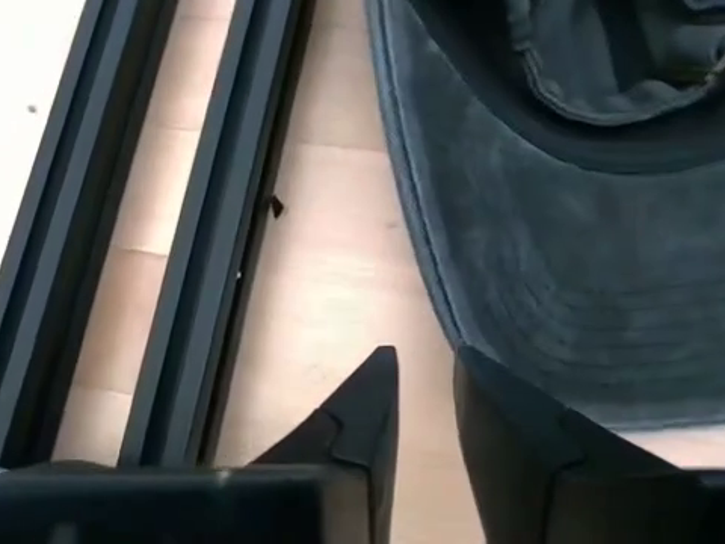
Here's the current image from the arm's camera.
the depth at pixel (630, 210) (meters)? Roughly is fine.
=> 0.15 meters
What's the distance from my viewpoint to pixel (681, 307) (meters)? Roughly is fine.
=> 0.15 meters
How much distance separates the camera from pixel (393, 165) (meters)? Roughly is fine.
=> 0.15 meters
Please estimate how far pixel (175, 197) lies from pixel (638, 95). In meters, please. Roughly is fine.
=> 0.16 meters
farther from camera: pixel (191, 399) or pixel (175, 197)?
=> pixel (175, 197)
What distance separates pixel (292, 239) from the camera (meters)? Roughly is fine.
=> 0.17 meters
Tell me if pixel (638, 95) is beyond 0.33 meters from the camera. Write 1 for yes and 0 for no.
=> 0
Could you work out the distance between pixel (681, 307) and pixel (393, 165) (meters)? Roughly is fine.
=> 0.10 meters
